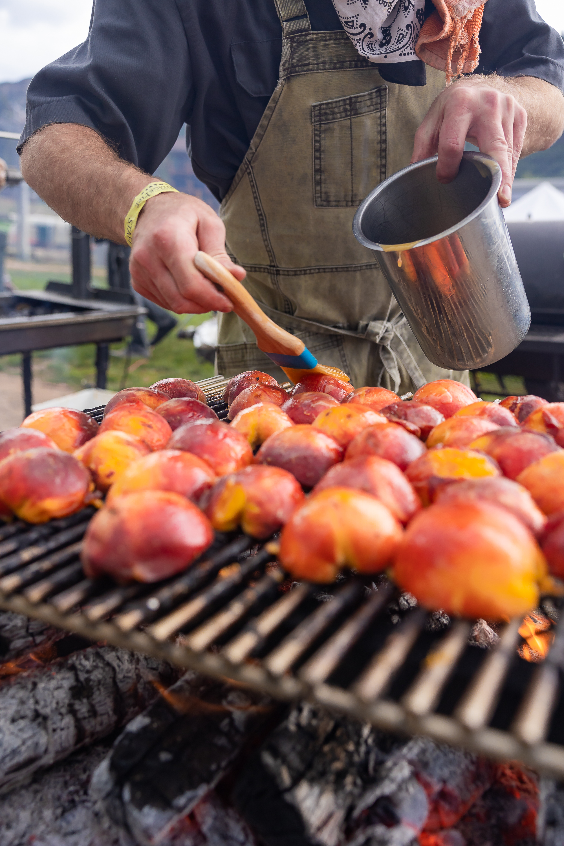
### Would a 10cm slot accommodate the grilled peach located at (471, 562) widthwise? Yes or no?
Yes

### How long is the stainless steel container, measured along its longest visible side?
19.9cm

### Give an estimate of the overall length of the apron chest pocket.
13.9cm

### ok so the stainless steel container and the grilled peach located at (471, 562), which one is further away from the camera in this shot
The stainless steel container

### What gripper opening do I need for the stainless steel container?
11.9cm

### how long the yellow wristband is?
5.9cm

